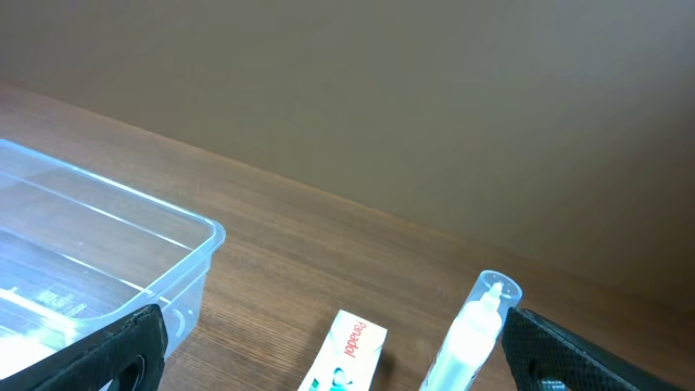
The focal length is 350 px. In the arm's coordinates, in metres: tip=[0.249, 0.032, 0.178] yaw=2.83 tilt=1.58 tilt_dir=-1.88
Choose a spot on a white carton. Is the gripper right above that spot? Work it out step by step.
White carton: pixel (345, 360)
Going straight down, the gripper lands: below the image
Gap right in the image ≈ 0.047 m
Gap up in the image ≈ 0.139 m
Image right, in the arm's axes = (cos(yaw), sin(yaw)) = (cos(2.83), sin(2.83)) = (-0.952, 0.307)
Image up, in the arm's axes = (-sin(yaw), cos(yaw)) = (-0.307, -0.952)
Move = gap right × image right + gap up × image up = 0.047 × (-0.952, 0.307) + 0.139 × (-0.307, -0.952) = (-0.087, -0.118) m
New position = tip + move = (0.249, 0.032) + (-0.087, -0.118) = (0.162, -0.086) m
Distance to move = √((-0.087)² + (-0.118)²) = 0.147 m
Lined up (within 0.02 m)? 0.147 ≥ 0.02, so no
